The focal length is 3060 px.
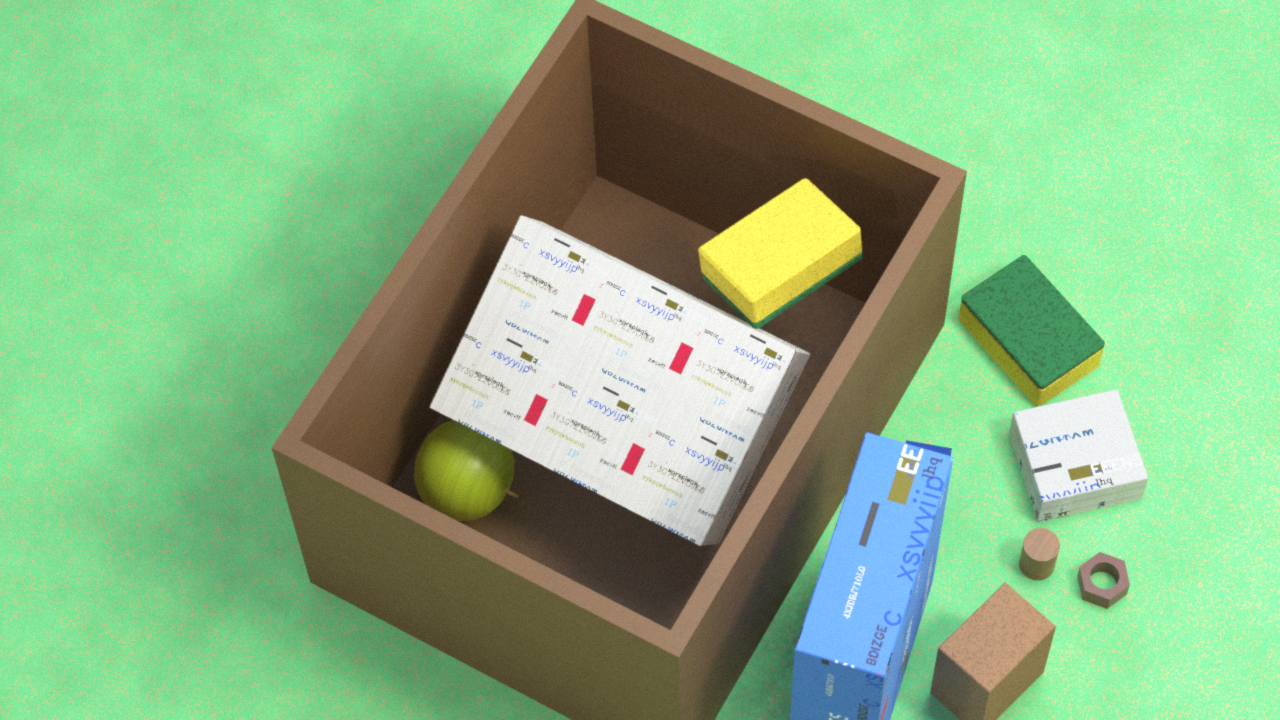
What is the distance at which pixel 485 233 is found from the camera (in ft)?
7.00

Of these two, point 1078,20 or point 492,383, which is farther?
point 1078,20

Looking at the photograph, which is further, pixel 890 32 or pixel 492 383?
pixel 890 32

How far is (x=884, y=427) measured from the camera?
2.22 m

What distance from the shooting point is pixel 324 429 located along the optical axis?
2.01 metres

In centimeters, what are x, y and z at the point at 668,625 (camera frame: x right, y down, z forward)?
(2.0, 18.6, 214.5)

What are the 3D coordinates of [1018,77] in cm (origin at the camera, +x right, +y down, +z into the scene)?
(29.0, -21.7, 235.2)

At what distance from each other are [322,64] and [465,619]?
20.68 inches

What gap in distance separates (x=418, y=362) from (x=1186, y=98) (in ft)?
2.11

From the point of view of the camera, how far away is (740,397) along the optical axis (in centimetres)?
205.8

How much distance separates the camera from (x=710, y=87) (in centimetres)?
211.7

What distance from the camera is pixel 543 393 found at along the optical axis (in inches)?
82.28

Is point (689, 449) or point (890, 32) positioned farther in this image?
point (890, 32)

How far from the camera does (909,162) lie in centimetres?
206.3

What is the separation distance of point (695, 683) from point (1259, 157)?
2.135 feet

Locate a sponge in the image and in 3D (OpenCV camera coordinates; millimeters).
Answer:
(1031,330), at (282, -21, 2211)

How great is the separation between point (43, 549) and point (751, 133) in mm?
584

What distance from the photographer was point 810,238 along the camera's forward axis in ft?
6.81
